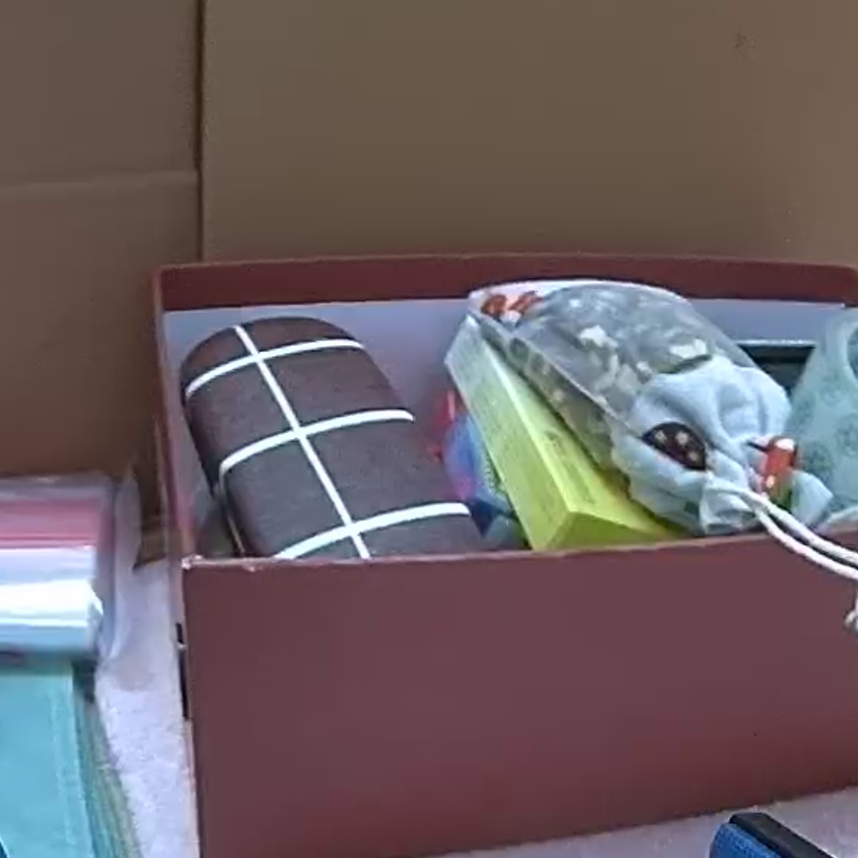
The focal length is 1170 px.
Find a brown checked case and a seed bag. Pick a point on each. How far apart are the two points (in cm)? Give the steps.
Brown checked case: pixel (316, 463), depth ≈ 32.3 cm
Seed bag: pixel (589, 336), depth ≈ 34.2 cm
Difference in the image plane ≈ 9.0 cm
Depth difference = 34.2 − 32.3 = 1.9 cm
Total distance = √(difference in the image plane² + depth difference²) = √(9.0² + 1.9²) = 9.2 cm
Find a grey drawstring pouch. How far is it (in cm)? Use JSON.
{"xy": [708, 446], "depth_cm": 30.2}
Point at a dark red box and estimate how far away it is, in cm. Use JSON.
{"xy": [629, 679], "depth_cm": 29.5}
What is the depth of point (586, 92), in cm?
42.0
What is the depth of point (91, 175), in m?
0.392
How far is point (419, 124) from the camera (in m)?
0.411
